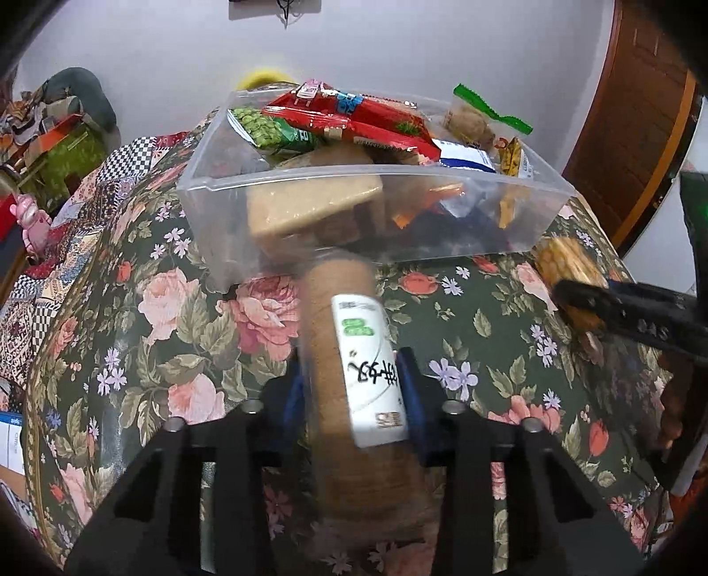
### is point (447, 430) further away than 5 centimetres from cam
yep

### How far away from the viewer does point (274, 488) sit?
9 centimetres

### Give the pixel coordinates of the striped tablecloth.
This image doesn't seem to have a striped tablecloth in it.

### Point to a green pea packet.
(265, 129)

### Find the brown biscuit roll. Give the pixel, then the depth in centimetres.
(349, 354), 10 centimetres

### Give a pixel on the red packet, and its distance along the optical axis in centimetres.
(354, 118), 12 centimetres

### Is there a floral tablecloth in this image?
yep

